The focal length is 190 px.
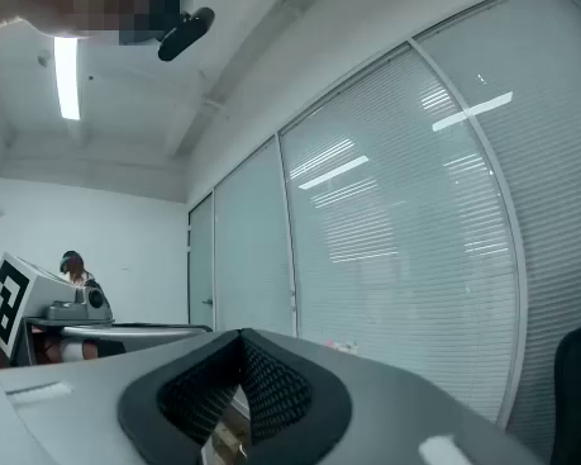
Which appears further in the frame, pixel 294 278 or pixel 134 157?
pixel 134 157

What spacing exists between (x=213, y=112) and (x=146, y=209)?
167.9 cm

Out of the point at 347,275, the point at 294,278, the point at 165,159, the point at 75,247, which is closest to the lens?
the point at 347,275

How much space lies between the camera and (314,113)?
3.995 ft

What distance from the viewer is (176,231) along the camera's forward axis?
8.224 feet

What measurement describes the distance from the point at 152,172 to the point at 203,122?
1132 mm

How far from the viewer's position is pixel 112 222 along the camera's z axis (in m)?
1.92

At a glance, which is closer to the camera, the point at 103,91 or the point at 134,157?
the point at 103,91

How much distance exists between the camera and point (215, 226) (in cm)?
197.5

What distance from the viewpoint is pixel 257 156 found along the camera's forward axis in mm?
1590

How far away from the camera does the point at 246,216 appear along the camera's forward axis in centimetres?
160.3

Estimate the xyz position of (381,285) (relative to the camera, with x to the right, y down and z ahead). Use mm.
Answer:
(429, 240, 862)

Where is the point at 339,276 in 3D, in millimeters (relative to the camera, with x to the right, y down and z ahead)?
(264, 230, 1006)

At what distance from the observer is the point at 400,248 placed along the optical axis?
82.7cm

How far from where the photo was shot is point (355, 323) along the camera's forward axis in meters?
0.91

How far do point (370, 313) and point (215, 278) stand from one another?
152.7cm

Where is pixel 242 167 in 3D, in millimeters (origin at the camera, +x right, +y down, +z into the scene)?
(-440, -622, 1731)

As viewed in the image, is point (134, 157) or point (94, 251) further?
point (134, 157)

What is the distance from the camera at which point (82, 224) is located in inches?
64.52

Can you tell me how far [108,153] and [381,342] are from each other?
382.7cm

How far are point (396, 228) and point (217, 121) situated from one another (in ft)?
8.13

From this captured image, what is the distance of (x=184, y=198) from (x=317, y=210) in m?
2.43

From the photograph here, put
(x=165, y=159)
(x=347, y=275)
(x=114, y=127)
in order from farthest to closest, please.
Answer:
(x=165, y=159), (x=114, y=127), (x=347, y=275)
